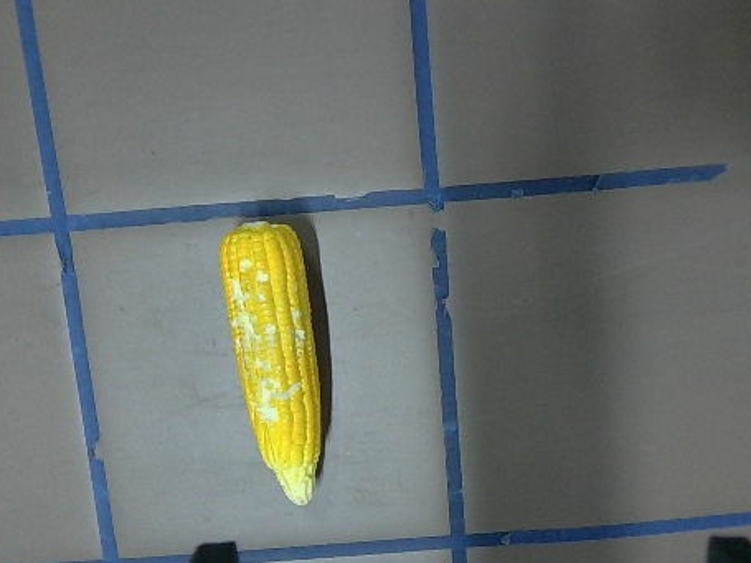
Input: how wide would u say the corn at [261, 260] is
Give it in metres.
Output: 0.05 metres
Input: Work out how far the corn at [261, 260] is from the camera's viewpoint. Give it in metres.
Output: 0.44 metres
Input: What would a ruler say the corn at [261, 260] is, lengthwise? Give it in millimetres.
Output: 179 millimetres
